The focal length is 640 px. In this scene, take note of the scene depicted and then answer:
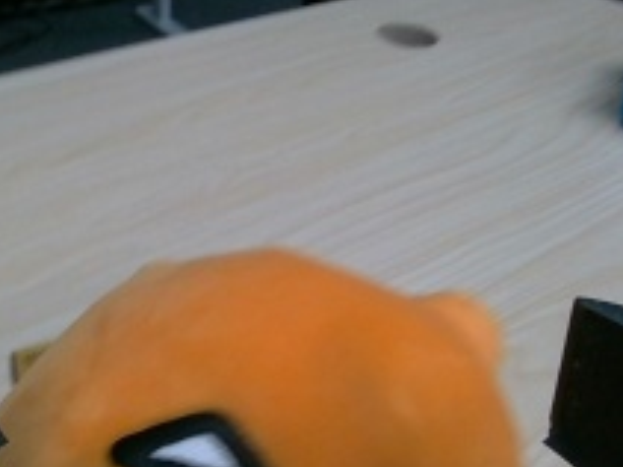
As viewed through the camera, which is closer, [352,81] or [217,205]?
[217,205]

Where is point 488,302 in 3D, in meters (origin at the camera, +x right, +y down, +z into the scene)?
(0.079, 0.032, 0.305)

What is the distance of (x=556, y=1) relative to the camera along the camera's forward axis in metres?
0.65

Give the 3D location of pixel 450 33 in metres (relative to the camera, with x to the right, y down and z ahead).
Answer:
(0.110, -0.162, 0.559)

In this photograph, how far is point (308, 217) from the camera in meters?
0.34

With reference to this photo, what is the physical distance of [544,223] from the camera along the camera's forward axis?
363mm

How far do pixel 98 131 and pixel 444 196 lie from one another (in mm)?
203

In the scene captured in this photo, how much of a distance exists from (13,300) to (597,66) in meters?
0.47

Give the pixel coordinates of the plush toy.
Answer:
[255,459]

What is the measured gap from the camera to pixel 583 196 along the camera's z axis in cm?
38.9

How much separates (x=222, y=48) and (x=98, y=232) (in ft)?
0.76

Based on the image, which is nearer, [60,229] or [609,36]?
[60,229]

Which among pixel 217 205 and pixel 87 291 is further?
pixel 217 205

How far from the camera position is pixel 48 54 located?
1.92 m

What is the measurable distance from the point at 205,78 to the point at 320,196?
15.1 centimetres

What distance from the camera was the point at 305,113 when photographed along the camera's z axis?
42.4 centimetres

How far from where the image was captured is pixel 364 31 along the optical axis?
545 millimetres

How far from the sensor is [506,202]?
14.69 inches
